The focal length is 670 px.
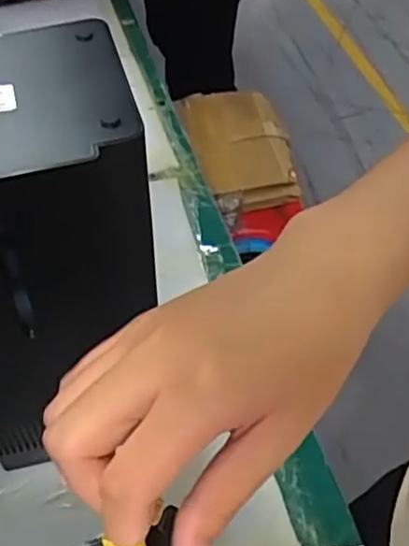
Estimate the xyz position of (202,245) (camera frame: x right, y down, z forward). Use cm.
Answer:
(-0.4, -3.2, 79.6)

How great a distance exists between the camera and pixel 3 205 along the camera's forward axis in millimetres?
370

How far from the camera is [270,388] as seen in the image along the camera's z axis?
0.225 m

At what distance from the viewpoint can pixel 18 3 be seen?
1.127 m

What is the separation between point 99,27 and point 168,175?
425 millimetres

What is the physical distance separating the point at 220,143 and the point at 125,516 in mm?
1081

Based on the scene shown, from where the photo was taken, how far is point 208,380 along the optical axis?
206 millimetres

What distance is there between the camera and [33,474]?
0.611 meters

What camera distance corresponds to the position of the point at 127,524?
0.203m

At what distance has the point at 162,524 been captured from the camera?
9.12 inches

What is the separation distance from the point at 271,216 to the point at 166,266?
467mm

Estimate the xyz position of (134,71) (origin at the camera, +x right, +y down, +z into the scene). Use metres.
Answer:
(-0.105, -0.299, 1.001)

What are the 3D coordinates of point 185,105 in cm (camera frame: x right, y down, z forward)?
(-3.9, -32.1, 130.1)

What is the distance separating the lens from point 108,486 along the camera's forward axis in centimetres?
20.0

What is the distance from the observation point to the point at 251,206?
3.855ft

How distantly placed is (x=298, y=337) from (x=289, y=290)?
0.017 meters

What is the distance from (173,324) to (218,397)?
0.031 meters
